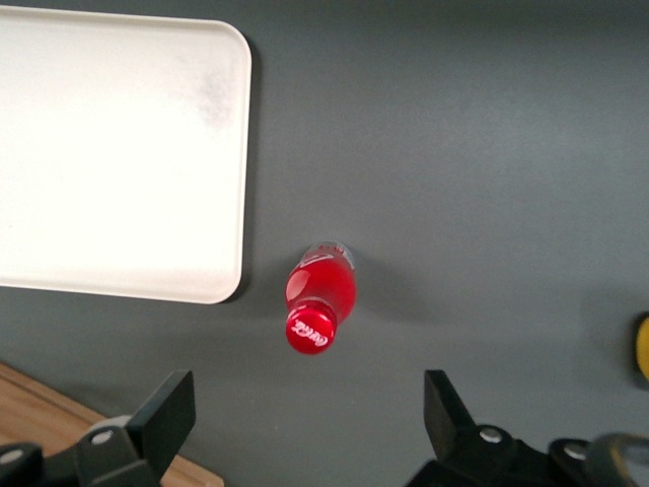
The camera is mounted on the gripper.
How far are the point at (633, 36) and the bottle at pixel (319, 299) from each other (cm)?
38.5

